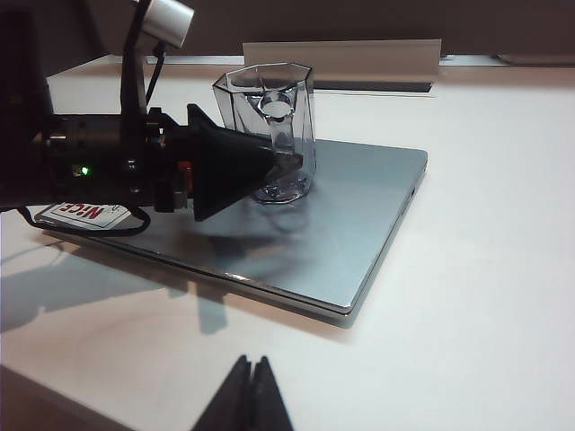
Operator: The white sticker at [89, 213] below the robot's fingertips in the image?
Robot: no
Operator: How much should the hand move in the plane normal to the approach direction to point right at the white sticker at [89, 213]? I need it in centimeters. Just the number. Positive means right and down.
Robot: [-18.8, 11.9]
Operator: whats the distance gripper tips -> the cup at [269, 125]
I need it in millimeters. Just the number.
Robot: 229
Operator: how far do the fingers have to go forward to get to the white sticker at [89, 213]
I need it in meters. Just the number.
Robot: 0.263
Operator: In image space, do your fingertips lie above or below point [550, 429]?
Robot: above
